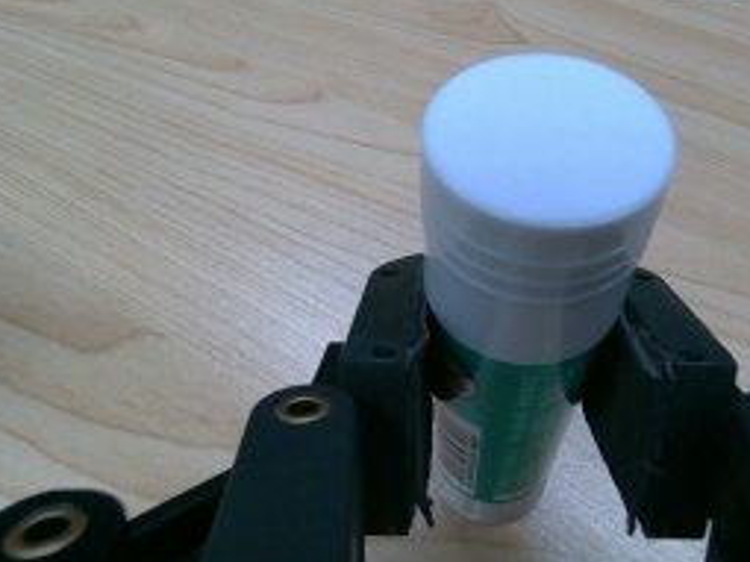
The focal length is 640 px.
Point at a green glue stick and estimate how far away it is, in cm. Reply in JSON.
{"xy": [548, 166], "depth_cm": 6.4}
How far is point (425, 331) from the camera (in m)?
0.082
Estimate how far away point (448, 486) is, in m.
0.127
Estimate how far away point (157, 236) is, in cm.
17.8
